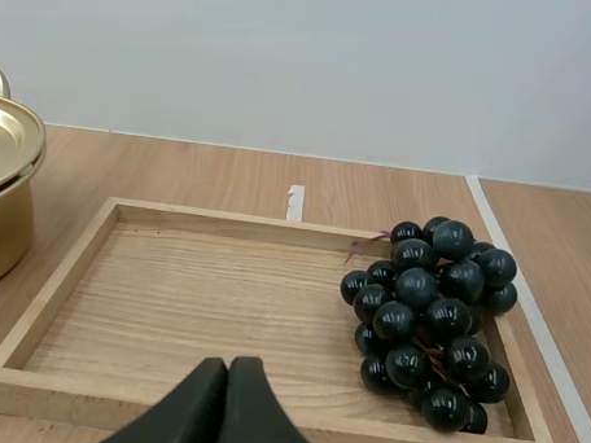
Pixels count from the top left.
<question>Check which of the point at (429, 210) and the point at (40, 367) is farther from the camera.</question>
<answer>The point at (429, 210).</answer>
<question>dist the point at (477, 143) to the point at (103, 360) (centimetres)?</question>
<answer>37.1 centimeters.</answer>
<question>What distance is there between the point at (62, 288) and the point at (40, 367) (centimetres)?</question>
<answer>4.8 centimeters.</answer>
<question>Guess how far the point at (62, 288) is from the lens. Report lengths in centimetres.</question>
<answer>27.5 centimeters.</answer>
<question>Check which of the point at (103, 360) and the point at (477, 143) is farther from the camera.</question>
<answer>The point at (477, 143).</answer>
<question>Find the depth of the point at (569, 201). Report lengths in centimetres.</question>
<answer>46.5 centimeters.</answer>
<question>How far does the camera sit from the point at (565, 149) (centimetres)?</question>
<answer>46.4 centimeters.</answer>
